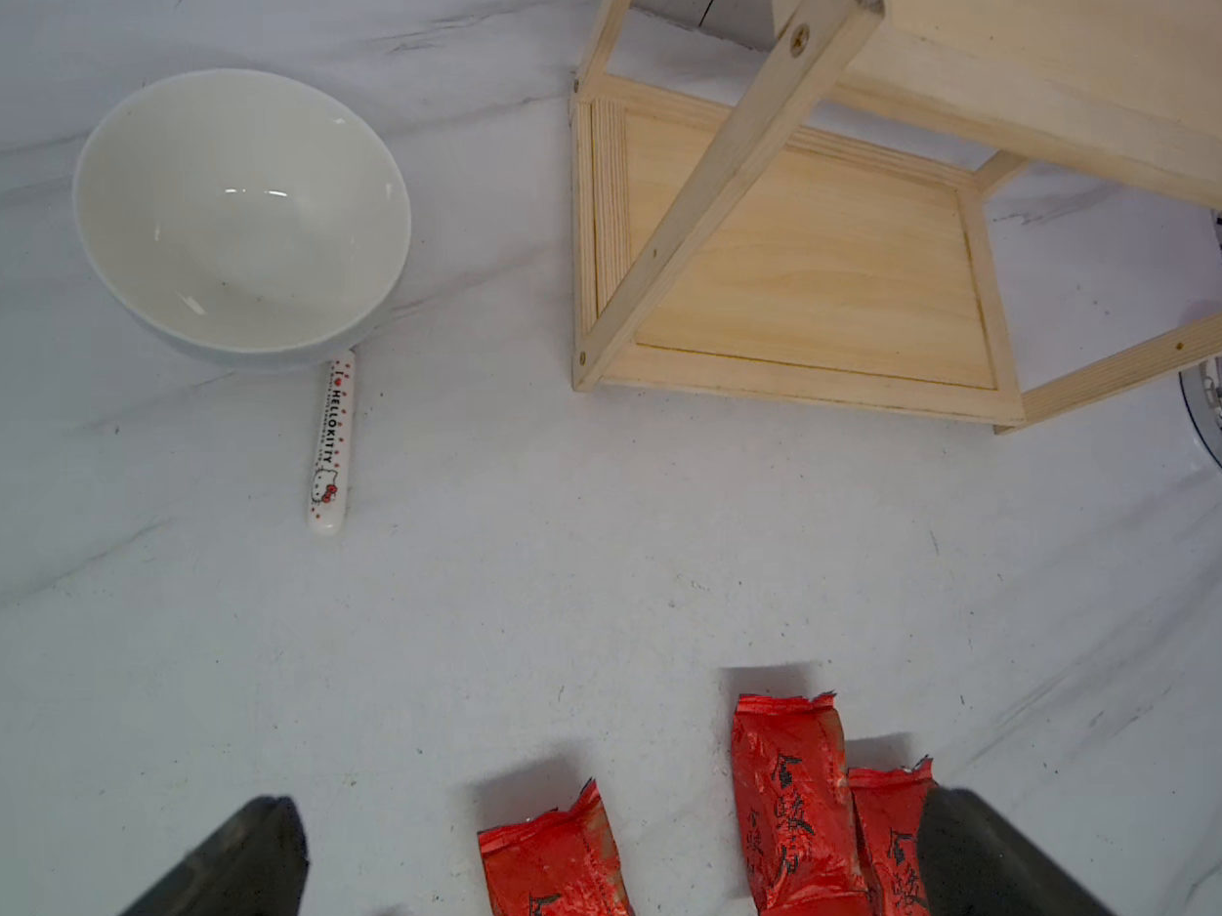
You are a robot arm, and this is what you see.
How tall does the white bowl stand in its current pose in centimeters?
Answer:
6
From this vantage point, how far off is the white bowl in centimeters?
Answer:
31
